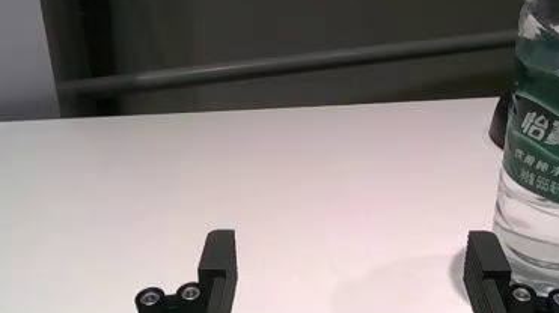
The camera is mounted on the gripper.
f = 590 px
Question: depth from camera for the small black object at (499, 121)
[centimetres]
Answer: ~42.1 centimetres.

